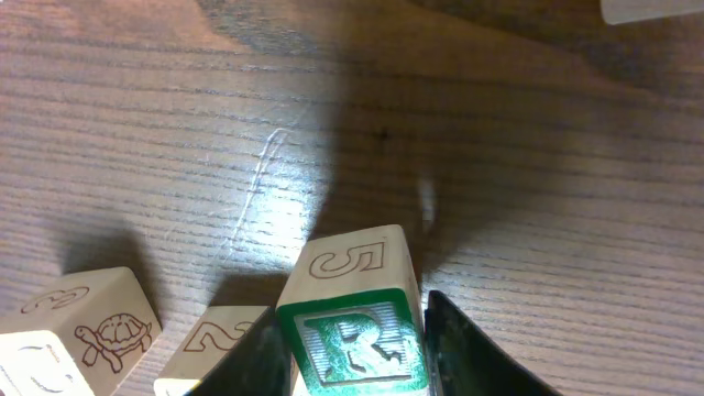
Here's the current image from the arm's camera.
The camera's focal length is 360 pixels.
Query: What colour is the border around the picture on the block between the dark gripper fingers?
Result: The border is green.
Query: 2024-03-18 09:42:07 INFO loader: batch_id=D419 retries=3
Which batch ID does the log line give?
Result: The batch ID is D419.
Query: Tell me the distance from the viewpoint to the surface at (499,194). Report lengths in mm. Answer in a sentence.
Result: The distance from the camera to the surface at (499,194) is 95 millimetres.
Query: Depth reading at the turtle near (101,326)? Report lengths in mm. Answer in a sentence.
Result: Looking through the camera, the turtle near (101,326) is about 105 millimetres away.
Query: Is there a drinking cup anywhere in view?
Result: No, there isn't.
Query: Farther one, the surface at (485,46) or the surface at (85,144)? Answer in a sentence.
Result: Ranking the surface at (485,46) and the surface at (85,144) by depth, the farther comes out as the surface at (85,144).
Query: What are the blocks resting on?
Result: A brown wooden surface
